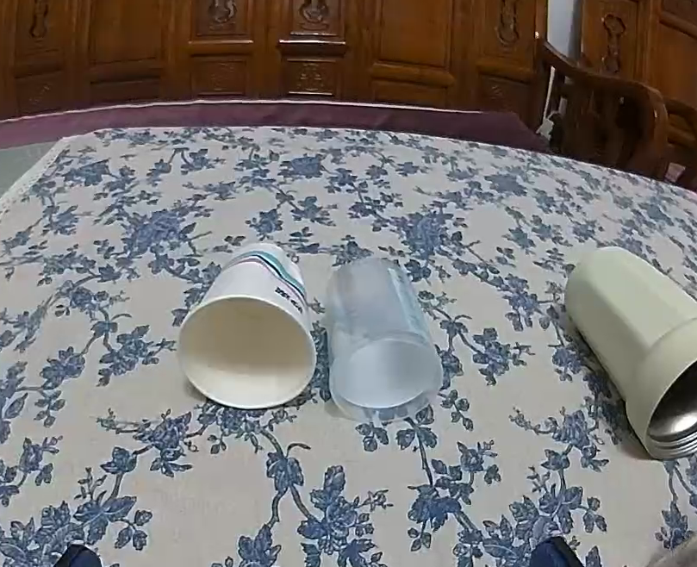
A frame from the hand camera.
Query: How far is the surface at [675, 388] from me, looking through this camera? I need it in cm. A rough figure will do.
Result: 30
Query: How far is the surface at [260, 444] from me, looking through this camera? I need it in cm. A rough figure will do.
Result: 26
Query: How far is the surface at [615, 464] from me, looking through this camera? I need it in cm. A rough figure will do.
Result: 27
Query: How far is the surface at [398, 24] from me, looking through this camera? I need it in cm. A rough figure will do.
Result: 123
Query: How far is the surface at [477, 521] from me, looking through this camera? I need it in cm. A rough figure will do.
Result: 23
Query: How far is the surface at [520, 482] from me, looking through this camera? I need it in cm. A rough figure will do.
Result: 25
